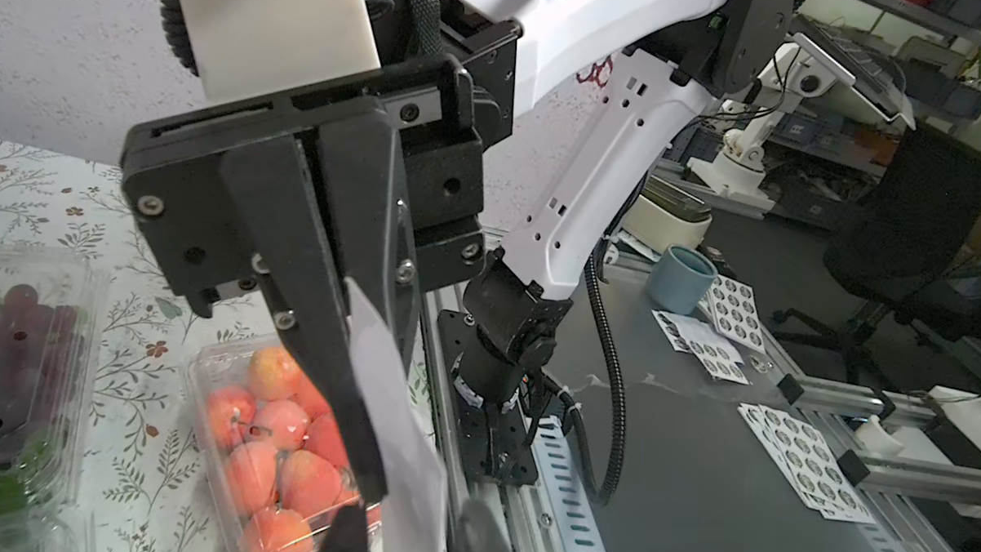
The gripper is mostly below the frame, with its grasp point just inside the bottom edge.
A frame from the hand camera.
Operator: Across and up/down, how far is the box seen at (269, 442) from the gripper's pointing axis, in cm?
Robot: 11.0 centimeters left, 22.1 centimeters down.
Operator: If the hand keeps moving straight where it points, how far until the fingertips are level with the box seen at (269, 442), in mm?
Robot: About 218 millimeters.
